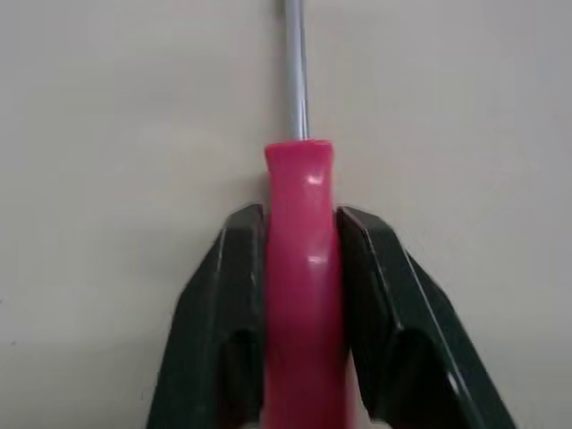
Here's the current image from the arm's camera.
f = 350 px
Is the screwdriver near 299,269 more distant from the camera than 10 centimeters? no
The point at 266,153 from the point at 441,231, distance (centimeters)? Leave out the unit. 5.2
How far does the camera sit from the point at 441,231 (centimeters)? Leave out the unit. 9.5
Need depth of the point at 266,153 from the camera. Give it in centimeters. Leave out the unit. 9.6
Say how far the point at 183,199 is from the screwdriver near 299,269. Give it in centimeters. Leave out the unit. 4.3
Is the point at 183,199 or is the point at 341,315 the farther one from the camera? point at 183,199
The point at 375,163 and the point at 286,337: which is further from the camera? point at 375,163
